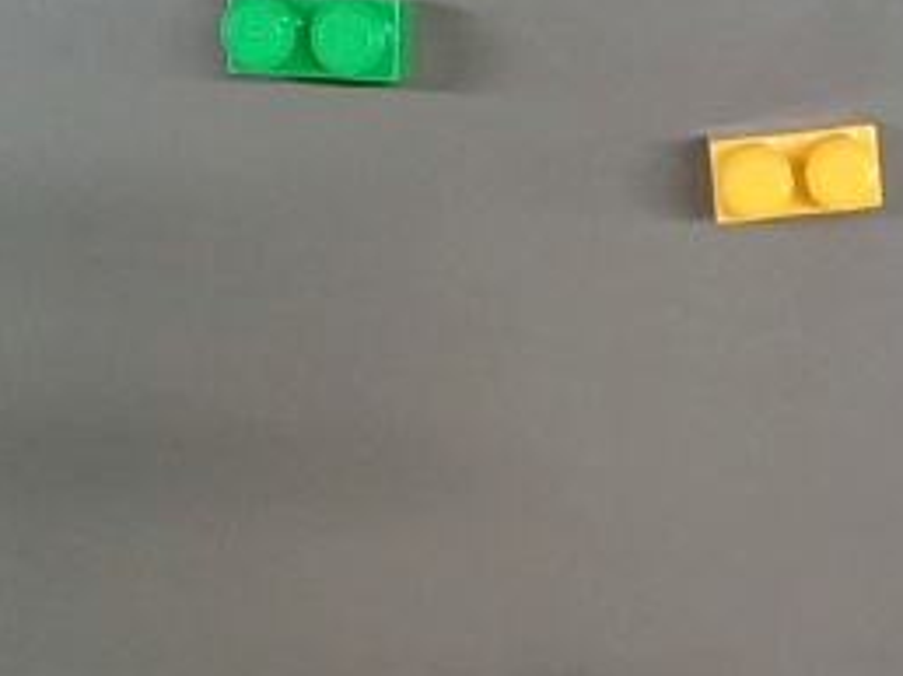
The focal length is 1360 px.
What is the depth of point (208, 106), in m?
0.536
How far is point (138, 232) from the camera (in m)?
0.548
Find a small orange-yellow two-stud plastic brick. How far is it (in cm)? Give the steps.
Location: (771, 176)
Endpoints: (711, 181), (878, 166)
Span in the image = sqrt((878 - 711)**2 + (181 - 166)**2) = 168 px
Real span ~ 6.1 cm
Distance = focal length * real span / span in the image = 1360 * 6.1 / 168 = 49.4 cm
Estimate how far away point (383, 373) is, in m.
0.562
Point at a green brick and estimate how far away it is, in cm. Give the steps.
Location: (281, 36)
Endpoints: (221, 30), (403, 41)
Span in the image = sqrt((403 - 221)**2 + (41 - 30)**2) = 182 px
Real span ~ 6.4 cm
Distance = focal length * real span / span in the image = 1360 * 6.4 / 182 = 47.8 cm
